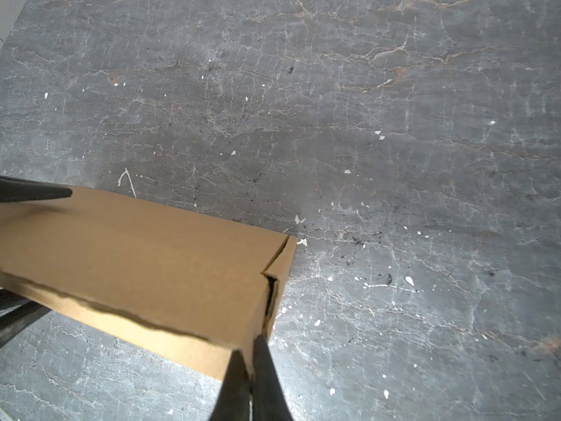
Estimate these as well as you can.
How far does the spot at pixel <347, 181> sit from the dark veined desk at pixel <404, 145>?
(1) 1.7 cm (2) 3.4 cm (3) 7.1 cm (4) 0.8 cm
3
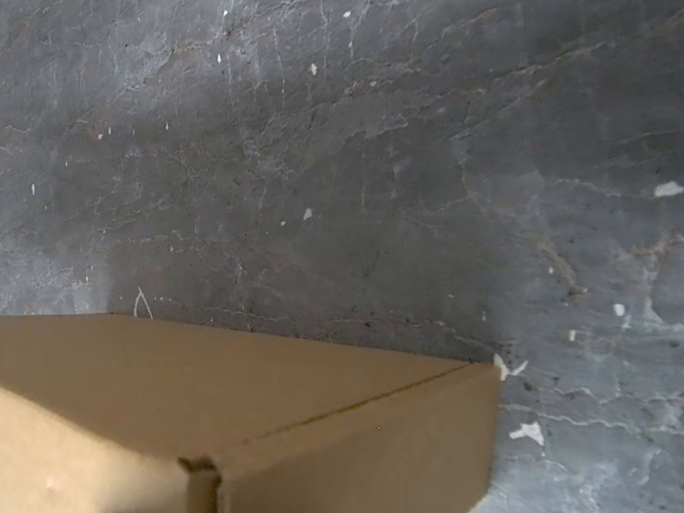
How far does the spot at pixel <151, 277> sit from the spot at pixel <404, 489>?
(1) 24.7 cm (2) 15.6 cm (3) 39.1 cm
1
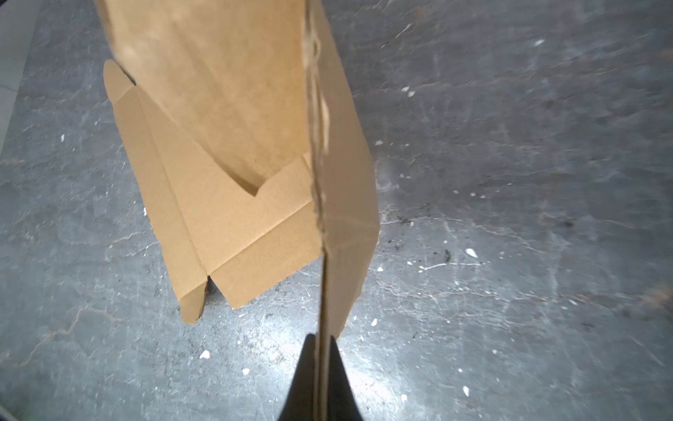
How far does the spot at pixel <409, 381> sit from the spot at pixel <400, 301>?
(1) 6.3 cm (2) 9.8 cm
1
